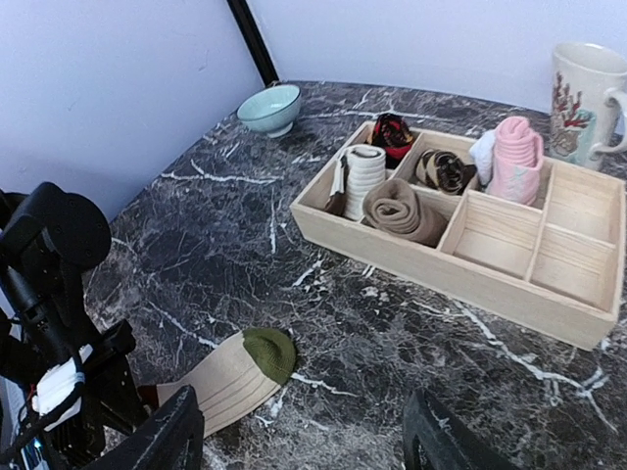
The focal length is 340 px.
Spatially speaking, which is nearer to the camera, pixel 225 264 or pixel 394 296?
pixel 394 296

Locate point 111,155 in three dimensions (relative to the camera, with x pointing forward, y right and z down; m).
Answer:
(0.566, -0.374, -0.157)

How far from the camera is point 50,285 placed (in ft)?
0.627

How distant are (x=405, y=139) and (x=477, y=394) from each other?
0.819 feet

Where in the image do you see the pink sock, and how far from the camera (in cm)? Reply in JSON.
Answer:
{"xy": [515, 157], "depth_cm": 22.8}

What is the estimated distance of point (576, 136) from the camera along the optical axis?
268 millimetres

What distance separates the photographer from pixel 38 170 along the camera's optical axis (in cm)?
46.7

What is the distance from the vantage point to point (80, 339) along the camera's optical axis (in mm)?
221

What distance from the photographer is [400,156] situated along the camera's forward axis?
338 mm

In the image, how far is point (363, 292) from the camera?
308 mm

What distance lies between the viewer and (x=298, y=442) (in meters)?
0.234

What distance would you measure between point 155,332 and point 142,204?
0.292 metres

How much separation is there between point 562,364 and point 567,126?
0.245 m

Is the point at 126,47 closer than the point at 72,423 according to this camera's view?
No

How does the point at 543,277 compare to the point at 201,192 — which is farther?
the point at 201,192

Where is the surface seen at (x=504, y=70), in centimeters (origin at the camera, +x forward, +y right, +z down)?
(41.3, 31.0, -25.7)

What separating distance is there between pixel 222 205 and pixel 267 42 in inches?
18.88

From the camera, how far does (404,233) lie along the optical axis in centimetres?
25.6
